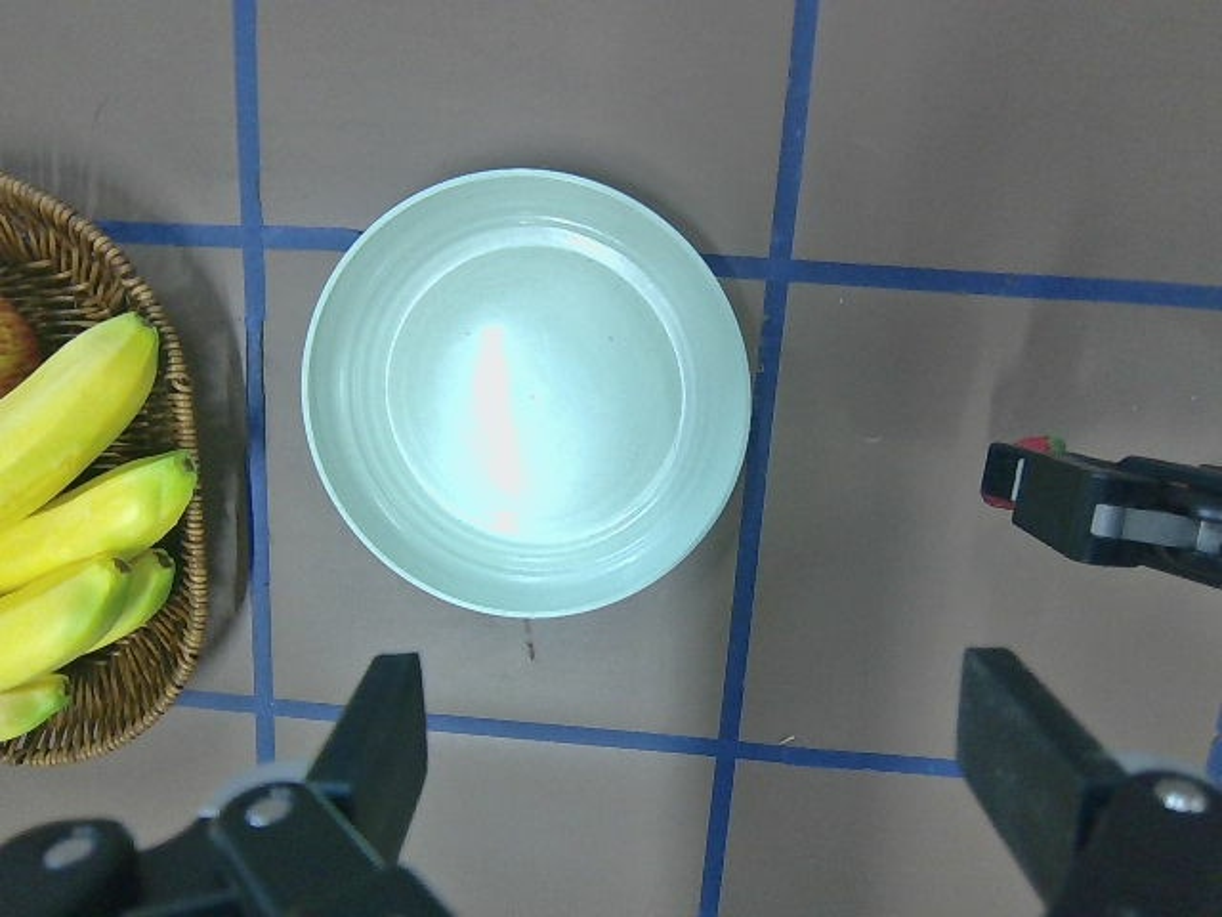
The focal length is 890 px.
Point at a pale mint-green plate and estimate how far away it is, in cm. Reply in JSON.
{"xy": [527, 383], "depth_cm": 40.7}
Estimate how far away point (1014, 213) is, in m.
0.384
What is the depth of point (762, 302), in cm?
39.9
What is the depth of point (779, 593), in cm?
42.9
